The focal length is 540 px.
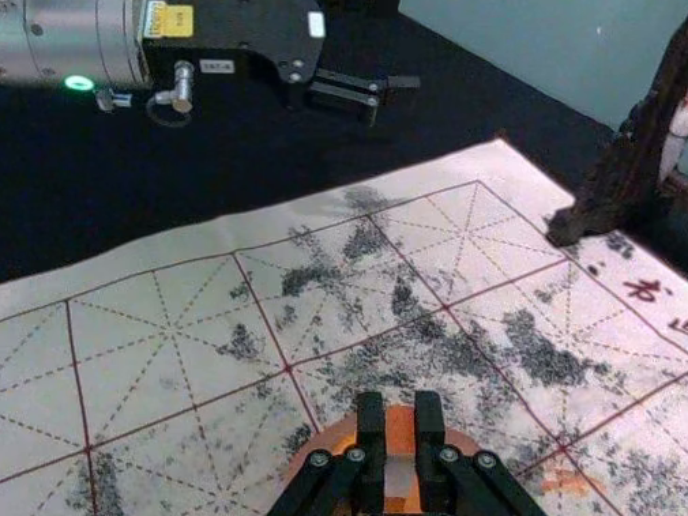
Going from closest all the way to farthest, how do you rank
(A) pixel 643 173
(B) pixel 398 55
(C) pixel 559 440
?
(C) pixel 559 440, (A) pixel 643 173, (B) pixel 398 55

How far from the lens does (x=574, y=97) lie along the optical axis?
49.6 cm

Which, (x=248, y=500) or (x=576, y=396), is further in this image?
(x=576, y=396)

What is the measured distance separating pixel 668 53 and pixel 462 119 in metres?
0.215

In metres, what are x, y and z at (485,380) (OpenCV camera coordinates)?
(0.074, 0.064, 0.278)

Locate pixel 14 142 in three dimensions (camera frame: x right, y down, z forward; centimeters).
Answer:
(-27.2, -9.6, 45.1)

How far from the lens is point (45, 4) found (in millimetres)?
265

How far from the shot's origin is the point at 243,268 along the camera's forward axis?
0.342 meters

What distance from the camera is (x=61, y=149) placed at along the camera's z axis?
444 mm

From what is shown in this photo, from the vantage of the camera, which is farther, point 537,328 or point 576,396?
point 537,328

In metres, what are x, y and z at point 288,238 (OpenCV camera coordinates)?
(-0.037, -0.013, 0.364)

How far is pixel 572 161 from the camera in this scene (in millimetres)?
430

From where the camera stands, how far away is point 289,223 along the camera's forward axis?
375 millimetres

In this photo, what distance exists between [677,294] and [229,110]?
0.392 meters

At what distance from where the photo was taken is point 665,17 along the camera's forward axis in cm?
39.6

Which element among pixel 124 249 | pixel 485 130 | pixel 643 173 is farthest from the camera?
pixel 485 130

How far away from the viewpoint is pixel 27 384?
28.1 cm

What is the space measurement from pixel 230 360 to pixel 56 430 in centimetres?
8.5

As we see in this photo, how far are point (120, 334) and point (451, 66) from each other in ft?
1.451

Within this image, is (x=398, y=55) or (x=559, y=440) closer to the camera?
(x=559, y=440)

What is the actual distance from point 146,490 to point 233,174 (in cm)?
24.4

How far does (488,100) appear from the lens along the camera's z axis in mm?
515

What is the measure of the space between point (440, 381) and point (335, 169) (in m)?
0.207
